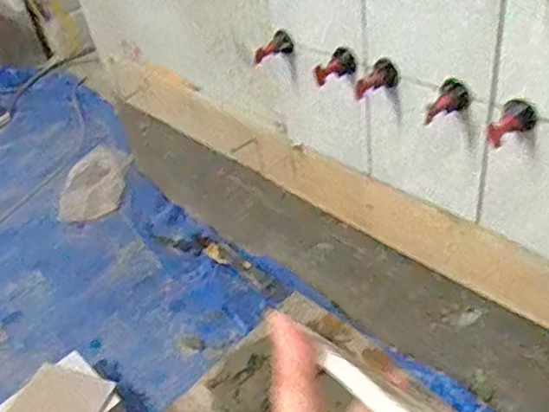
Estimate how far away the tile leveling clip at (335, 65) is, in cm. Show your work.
Endpoints: (313, 73), (355, 57)
Real size ≈ 5.0 cm
Size in pixels = sqrt((355 - 313)^2 + (73 - 57)^2) = 45 px
Focal length ≈ 570 px
Depth = focal length * real size / size in pixels = 570 * 5.0 / 45 = 63.3 cm
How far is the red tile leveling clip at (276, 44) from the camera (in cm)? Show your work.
Endpoints: (254, 57), (294, 45)
Real size ≈ 5.1 cm
Size in pixels = sqrt((294 - 254)^2 + (57 - 45)^2) = 42 px
Depth = focal length * real size / size in pixels = 570 * 5.1 / 42 = 69.2 cm
